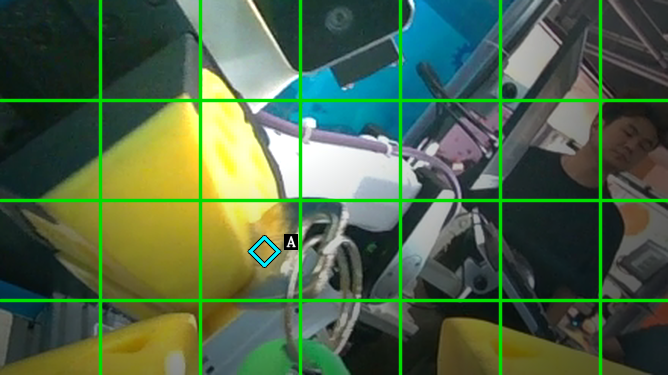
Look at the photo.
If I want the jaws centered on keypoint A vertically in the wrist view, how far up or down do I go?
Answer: up: 3 millimeters
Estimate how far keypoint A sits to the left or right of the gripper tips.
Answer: left: 10 millimeters
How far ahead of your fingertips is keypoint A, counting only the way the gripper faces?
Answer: 20 millimeters
